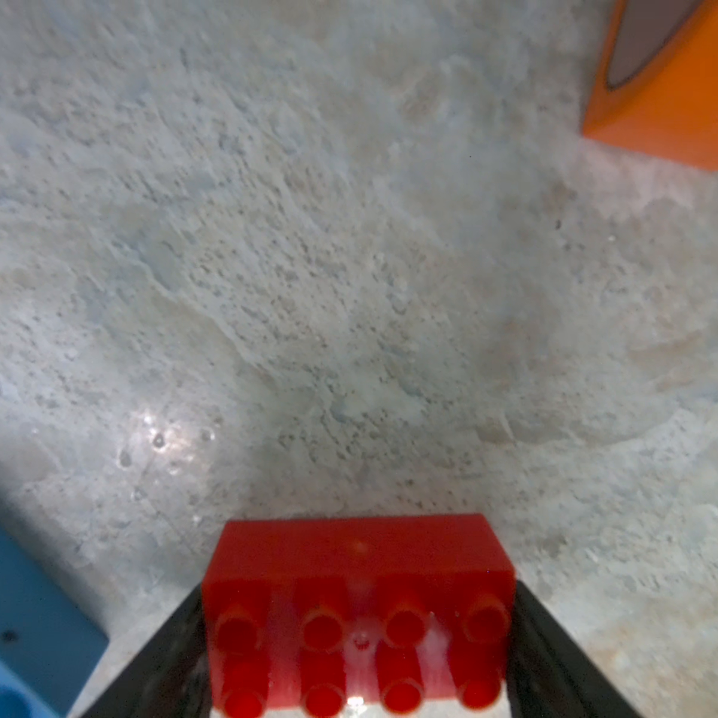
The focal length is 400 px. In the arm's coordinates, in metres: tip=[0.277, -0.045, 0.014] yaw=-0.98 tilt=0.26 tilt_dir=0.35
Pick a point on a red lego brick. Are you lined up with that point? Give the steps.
Red lego brick: at (359, 598)
Where the gripper would land: (360, 595)
Error right in the image ≈ -0.001 m
Error up in the image ≈ 0.011 m
Image right, in the arm's axes = (cos(yaw), sin(yaw)) = (cos(-0.98), sin(-0.98)) = (0.557, -0.830)
Image up, in the arm's axes = (-sin(yaw), cos(yaw)) = (0.830, 0.557)
Move = error right × image right + error up × image up = -0.001 × (0.557, -0.830) + 0.011 × (0.830, 0.557) = (0.009, 0.007) m
Goal = tip + move = (0.277, -0.045) + (0.009, 0.007) = (0.286, -0.038) m
Distance to move = √(0.009² + 0.007²) = 0.011 m
Lined up (within 0.02 m)? 0.011 < 0.02, so yes
